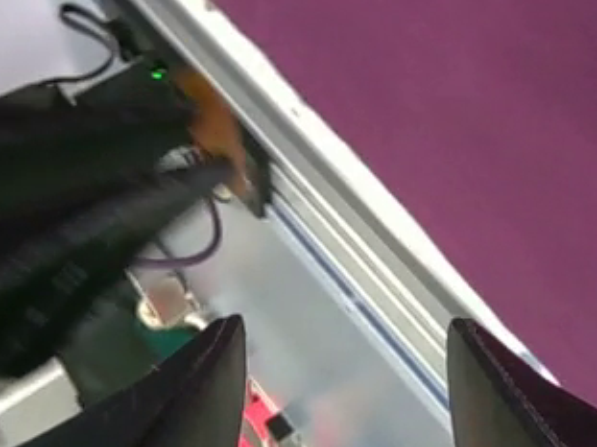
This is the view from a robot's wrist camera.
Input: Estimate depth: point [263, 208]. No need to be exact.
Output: 50 centimetres
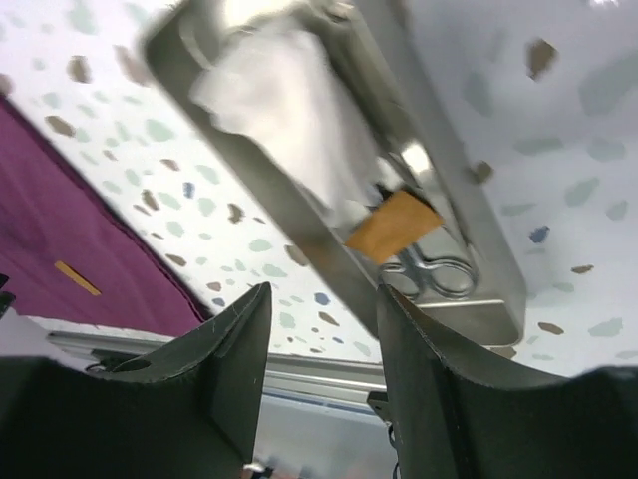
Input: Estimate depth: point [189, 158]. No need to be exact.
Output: 23 centimetres
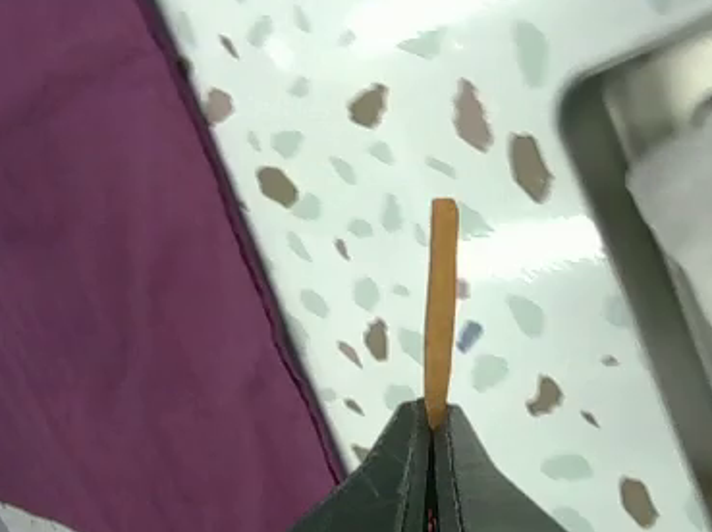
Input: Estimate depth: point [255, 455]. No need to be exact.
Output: 39 centimetres
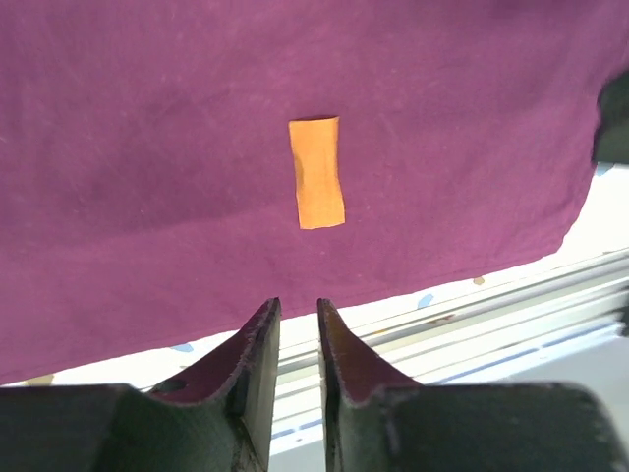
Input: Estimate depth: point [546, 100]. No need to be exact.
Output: 20 centimetres
